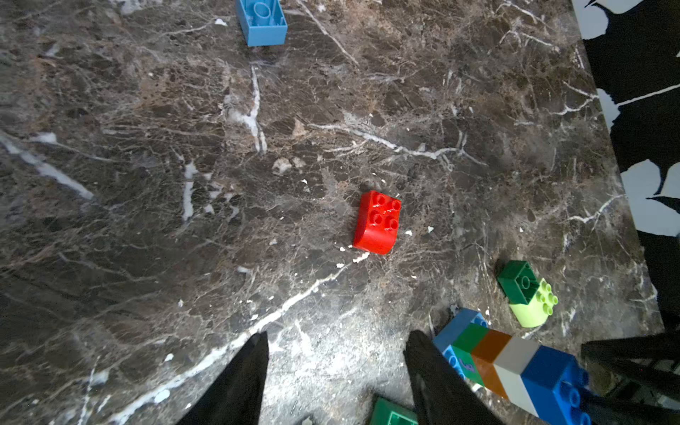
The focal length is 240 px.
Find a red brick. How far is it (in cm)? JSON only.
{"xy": [377, 222], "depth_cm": 20.3}
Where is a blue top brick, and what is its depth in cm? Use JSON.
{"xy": [553, 372], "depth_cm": 15.5}
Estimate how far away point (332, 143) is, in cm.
22.1
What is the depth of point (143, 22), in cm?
17.7
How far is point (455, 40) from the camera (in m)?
0.311
